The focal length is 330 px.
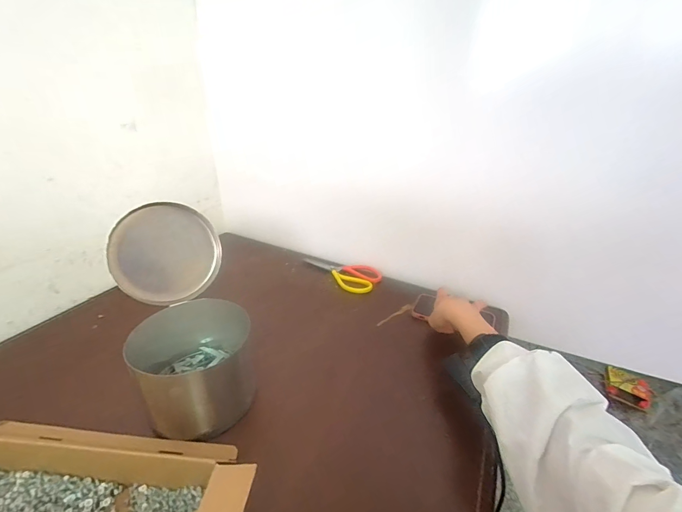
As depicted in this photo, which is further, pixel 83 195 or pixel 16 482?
pixel 83 195

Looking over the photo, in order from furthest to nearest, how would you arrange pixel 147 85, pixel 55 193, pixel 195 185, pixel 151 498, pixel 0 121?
pixel 195 185
pixel 147 85
pixel 55 193
pixel 0 121
pixel 151 498

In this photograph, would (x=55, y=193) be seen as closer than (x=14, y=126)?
No

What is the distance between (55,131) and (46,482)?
57.0 centimetres

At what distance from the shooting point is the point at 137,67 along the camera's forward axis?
0.690m

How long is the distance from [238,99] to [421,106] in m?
0.448

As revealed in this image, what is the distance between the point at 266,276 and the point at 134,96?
47.9cm

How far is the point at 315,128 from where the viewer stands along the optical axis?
81.8cm

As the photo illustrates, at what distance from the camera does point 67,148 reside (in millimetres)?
627

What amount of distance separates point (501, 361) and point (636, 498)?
16.9cm

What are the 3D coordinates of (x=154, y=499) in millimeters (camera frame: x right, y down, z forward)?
(-206, 269, 365)

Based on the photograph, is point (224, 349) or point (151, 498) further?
point (224, 349)

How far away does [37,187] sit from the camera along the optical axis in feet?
1.958

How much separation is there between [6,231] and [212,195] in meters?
0.451

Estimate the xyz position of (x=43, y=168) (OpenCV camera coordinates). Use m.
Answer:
(-0.537, -0.158, 0.596)

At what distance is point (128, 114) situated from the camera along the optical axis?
0.706m

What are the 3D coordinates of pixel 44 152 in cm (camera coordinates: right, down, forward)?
(-53.4, -18.6, 59.4)

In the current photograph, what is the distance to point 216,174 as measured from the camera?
933mm

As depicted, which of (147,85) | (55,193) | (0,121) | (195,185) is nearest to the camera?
(0,121)

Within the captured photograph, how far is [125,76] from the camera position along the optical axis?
67.7cm

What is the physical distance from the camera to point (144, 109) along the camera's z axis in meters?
0.727

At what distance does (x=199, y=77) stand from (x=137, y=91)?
0.499 feet

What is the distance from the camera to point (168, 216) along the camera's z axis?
1.699ft
